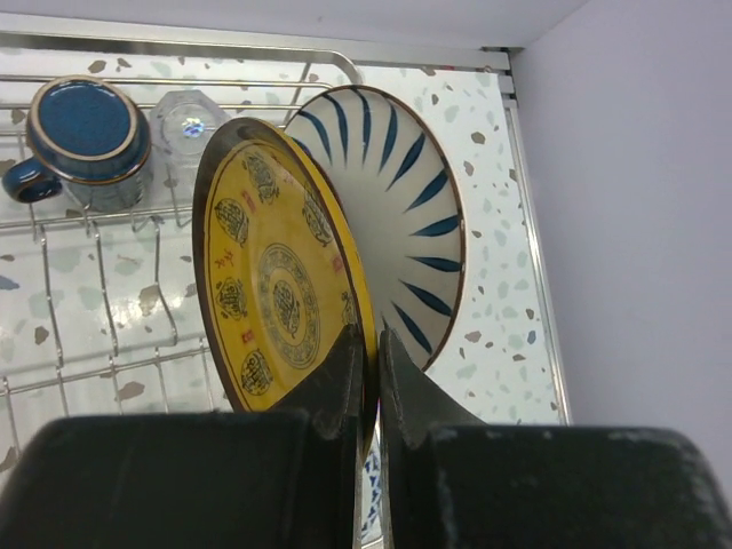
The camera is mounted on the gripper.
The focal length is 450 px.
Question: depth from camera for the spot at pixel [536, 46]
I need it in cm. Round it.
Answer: 54 centimetres

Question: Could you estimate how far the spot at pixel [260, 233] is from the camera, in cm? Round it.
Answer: 19 centimetres

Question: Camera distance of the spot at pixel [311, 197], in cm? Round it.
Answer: 15 centimetres

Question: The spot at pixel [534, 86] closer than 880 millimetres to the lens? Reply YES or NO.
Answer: YES

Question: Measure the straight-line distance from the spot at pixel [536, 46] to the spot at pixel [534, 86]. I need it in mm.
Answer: 46 millimetres

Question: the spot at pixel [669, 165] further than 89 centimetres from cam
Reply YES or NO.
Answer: NO

